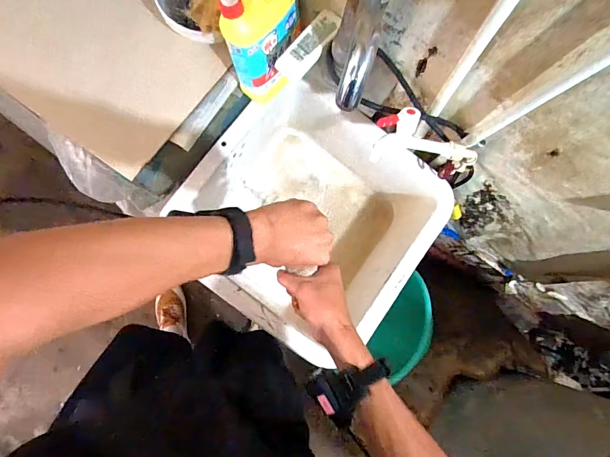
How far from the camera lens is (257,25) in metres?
0.56

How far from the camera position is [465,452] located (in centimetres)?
75.6

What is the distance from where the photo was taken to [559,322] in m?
1.26

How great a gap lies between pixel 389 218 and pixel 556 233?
13.50 inches

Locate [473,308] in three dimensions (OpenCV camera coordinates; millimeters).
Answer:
(544, 258, 1195)

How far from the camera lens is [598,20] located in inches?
14.99

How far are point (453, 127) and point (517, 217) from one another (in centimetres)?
29.9

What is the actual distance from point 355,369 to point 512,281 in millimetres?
844

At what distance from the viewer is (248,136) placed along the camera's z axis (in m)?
0.74

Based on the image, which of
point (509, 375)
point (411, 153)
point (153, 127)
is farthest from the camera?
point (509, 375)

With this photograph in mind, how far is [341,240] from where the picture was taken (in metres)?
0.90

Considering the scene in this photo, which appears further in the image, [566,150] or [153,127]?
[153,127]

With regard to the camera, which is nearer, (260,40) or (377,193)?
(260,40)

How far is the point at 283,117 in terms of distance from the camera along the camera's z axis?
81.9cm

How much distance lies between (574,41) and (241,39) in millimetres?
434

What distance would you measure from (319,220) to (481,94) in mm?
342

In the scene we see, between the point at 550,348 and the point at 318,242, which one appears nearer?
the point at 318,242

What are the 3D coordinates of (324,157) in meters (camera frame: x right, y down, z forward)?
(0.047, -0.171, 0.885)

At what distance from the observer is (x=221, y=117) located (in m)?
0.69

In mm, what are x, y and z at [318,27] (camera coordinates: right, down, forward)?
(22, -326, 600)

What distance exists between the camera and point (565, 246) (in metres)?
0.78

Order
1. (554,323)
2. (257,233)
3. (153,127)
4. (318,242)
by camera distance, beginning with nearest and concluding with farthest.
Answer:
(257,233) → (318,242) → (153,127) → (554,323)

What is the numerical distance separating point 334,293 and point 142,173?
407mm
